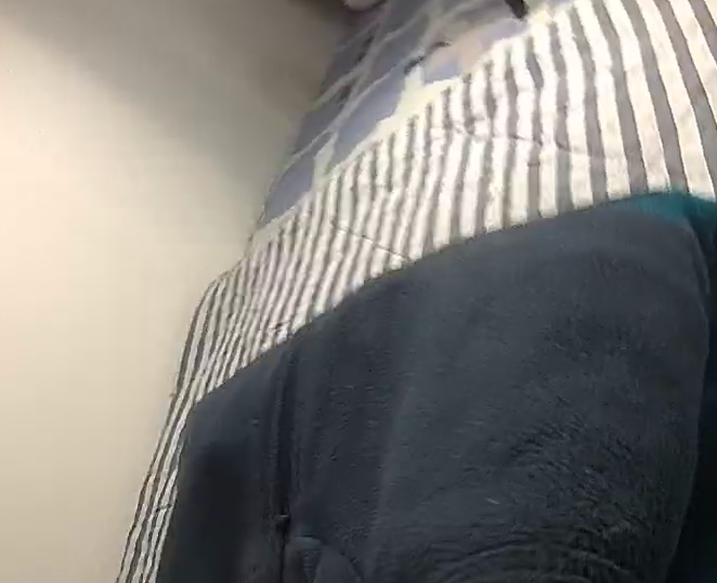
How far is the surface at (x=321, y=95) to the surface at (x=179, y=366)? (Unit: inches) Format: JSON
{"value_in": 19.6}
How far is the surface at (x=406, y=101) to the surface at (x=326, y=267)? (Unit: inches) Format: JSON
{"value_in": 8.6}
How far is the surface at (x=637, y=165) to the surface at (x=320, y=285)? (Unit: inches) Format: JSON
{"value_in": 11.4}
